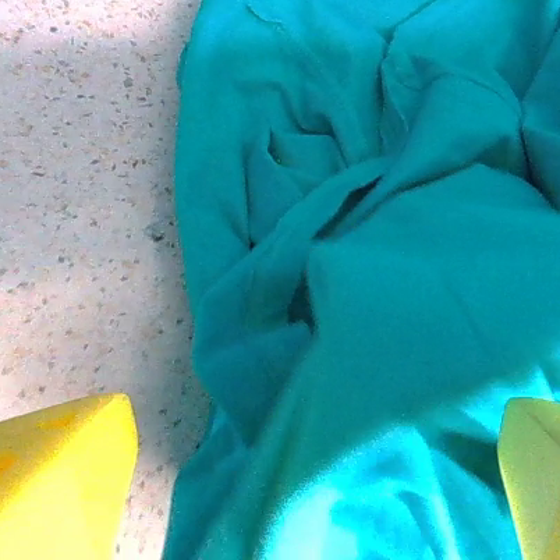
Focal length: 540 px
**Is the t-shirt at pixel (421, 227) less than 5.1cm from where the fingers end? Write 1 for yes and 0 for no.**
0

